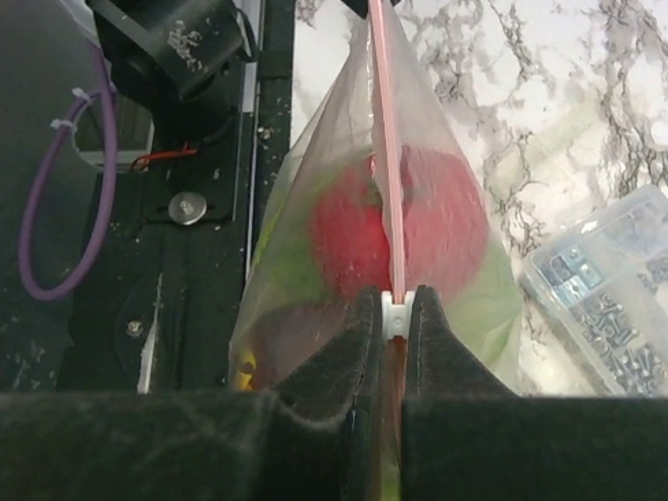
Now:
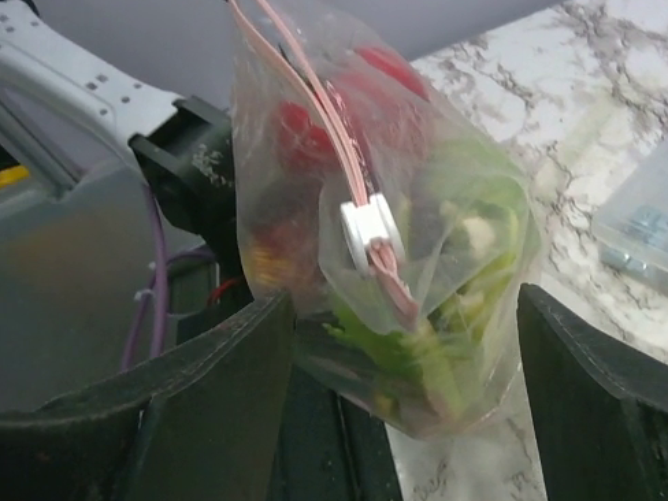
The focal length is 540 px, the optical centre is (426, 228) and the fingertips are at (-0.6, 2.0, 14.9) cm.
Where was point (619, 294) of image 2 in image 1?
[520, 319]
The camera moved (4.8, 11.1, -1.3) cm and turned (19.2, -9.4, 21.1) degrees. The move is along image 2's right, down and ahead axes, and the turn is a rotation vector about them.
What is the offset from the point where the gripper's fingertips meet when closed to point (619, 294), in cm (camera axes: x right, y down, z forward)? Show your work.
In image 1: (520, 319)
Lens distortion: small
With the camera's turn undone = (520, 319) rotated by (-19.2, 9.4, -21.1) degrees = (698, 463)
Shift in y = 463 - 294 = 169 px
Pixels from centre = 463 - 228 = 235 px
Depth = (focal length * move down - pixels from centre * move ahead) / shift = (540 * 11.1 - 235 * (-1.3)) / 169 = (5994 - (-305.5)) / 169 = 6299.5 / 169 = 37.3 cm
Right of the camera = (x - centre x) * depth / focal length = (619 - 426) * 37.3 / 540 = 13.3 cm
Down from the camera = (y - centre y) * depth / focal length = (294 - 228) * 37.3 / 540 = 4.6 cm
Offset = (right, down, depth) - fingertips = (13.3, 4.6, 37.3) - (-0.6, 2.0, 14.9) = (13.9, 2.6, 22.4) cm
Would the fingertips close on that exact spot? no
